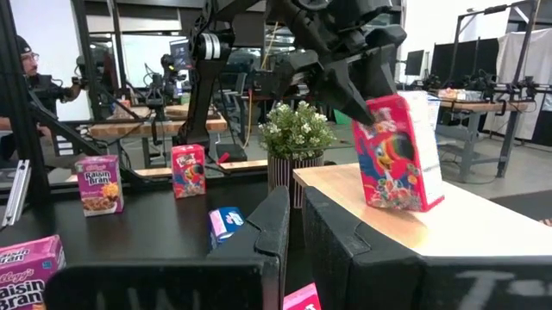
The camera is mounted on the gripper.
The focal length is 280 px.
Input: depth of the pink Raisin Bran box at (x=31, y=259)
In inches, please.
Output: About 10.6in
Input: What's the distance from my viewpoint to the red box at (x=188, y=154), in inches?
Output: About 26.8in
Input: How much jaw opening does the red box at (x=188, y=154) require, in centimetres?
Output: About 7.3cm
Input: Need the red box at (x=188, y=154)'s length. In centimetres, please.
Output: About 12.6cm
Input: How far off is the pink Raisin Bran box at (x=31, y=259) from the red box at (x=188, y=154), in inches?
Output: About 16.8in
